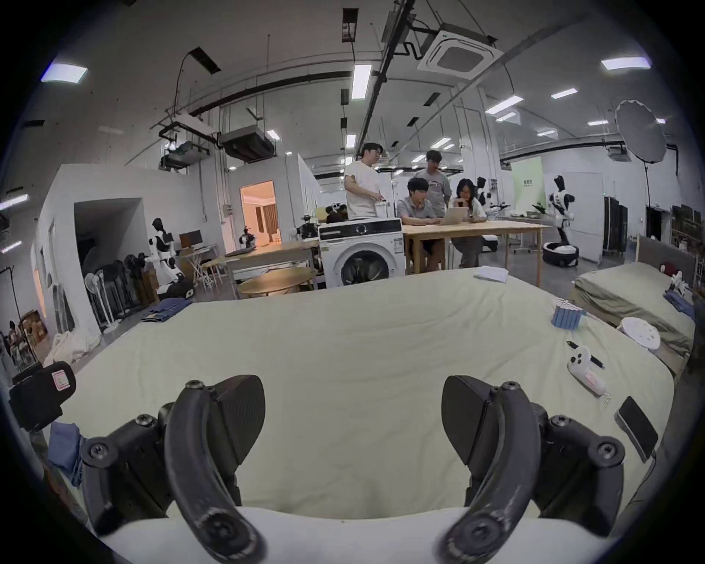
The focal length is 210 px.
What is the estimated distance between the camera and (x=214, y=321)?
73.0 centimetres

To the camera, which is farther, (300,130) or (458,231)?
(300,130)

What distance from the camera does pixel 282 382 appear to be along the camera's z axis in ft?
1.30

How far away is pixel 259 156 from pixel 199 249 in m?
3.11

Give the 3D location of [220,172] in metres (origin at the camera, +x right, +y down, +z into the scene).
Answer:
(-3.887, -3.244, 4.824)

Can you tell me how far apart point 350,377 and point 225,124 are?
23.711 ft

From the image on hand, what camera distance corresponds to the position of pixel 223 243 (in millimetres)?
5170

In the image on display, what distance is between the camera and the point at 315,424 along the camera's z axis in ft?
0.96

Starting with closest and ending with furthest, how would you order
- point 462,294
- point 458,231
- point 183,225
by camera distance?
point 462,294, point 458,231, point 183,225

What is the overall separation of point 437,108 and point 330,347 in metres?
9.28

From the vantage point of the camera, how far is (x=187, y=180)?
4.21 m

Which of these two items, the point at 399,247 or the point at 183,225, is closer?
the point at 399,247

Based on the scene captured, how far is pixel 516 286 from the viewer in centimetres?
70.9

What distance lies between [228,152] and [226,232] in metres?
2.30

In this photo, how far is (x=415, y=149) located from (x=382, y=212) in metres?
8.68

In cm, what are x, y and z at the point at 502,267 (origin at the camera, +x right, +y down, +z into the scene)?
(238.8, -23.8, 275.7)

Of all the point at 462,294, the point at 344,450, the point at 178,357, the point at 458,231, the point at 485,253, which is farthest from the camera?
the point at 485,253

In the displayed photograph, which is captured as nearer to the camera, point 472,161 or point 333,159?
point 472,161

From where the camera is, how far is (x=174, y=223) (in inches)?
152.39

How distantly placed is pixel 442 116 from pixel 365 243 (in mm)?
7417

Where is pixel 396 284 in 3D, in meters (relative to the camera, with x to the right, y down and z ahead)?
(0.197, 0.008, 0.923)

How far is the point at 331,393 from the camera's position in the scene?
361 millimetres

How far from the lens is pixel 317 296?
899 mm
